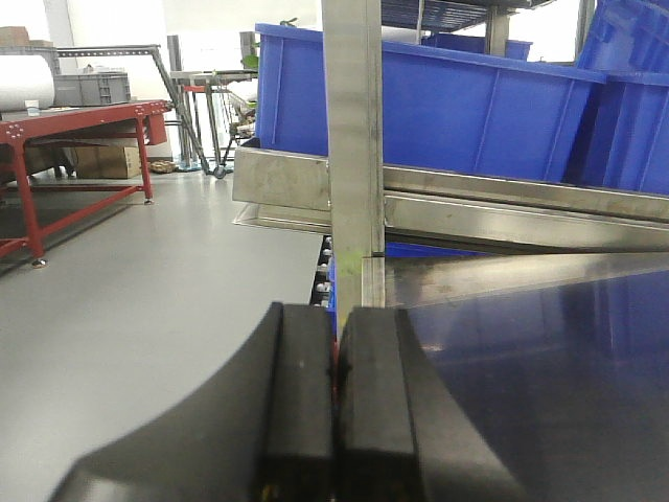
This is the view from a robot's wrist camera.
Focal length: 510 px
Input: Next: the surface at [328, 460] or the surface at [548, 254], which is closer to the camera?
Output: The surface at [328, 460].
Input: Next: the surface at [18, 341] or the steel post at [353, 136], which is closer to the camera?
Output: The steel post at [353, 136].
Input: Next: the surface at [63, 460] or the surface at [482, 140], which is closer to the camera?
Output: The surface at [482, 140].
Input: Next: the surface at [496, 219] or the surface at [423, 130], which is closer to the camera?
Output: The surface at [496, 219].
